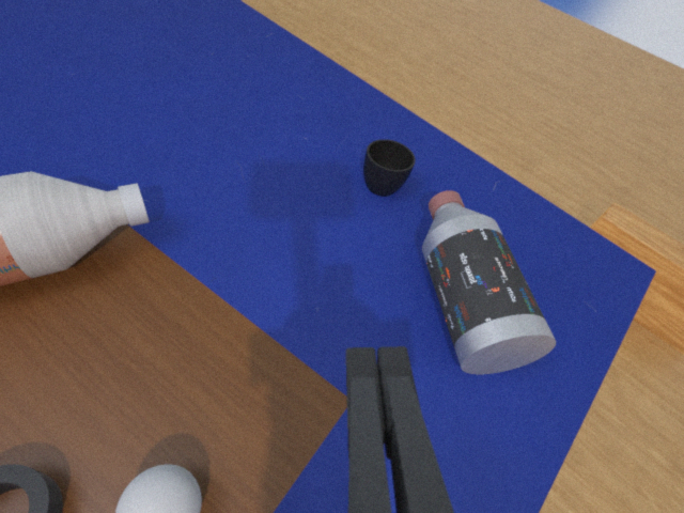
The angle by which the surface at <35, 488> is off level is 0 deg.
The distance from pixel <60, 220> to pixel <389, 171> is 26.0 centimetres.
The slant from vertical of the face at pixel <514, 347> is 0 deg.
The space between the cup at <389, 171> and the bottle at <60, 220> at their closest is 19.9 centimetres.
